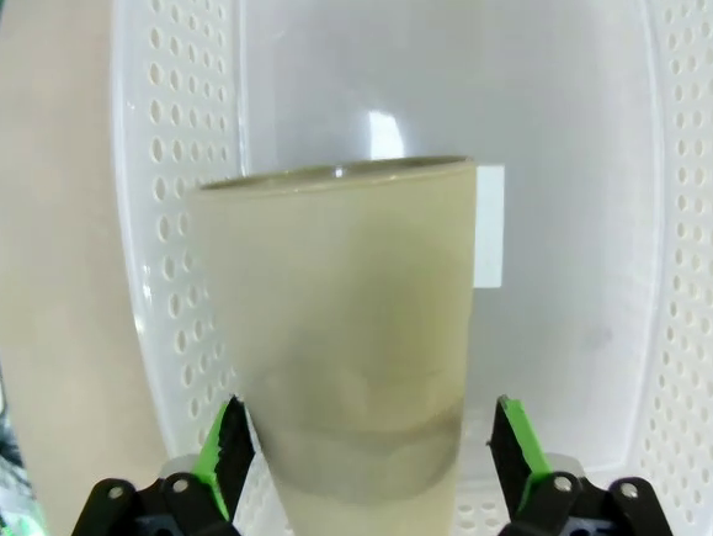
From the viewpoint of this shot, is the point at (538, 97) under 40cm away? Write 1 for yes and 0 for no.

1

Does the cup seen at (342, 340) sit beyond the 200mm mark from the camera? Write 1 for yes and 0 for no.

0

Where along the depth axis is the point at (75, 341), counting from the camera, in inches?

8.5in

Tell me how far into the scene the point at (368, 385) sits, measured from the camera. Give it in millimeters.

97mm

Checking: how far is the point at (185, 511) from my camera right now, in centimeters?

8.1cm

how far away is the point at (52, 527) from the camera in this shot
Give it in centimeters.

24.2cm

